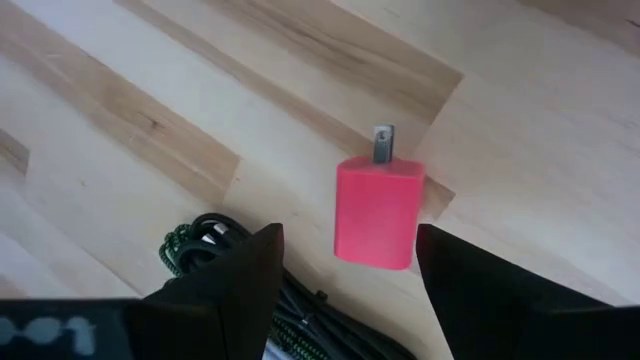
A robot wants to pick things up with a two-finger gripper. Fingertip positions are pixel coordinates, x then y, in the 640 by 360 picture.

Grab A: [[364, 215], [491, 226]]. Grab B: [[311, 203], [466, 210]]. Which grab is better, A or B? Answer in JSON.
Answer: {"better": "B", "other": "finger_hits_object"}

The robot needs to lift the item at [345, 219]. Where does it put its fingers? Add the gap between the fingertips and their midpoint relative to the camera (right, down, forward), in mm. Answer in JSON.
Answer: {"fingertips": [[327, 181], [447, 195]], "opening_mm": 55, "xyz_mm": [28, 2, 149]}

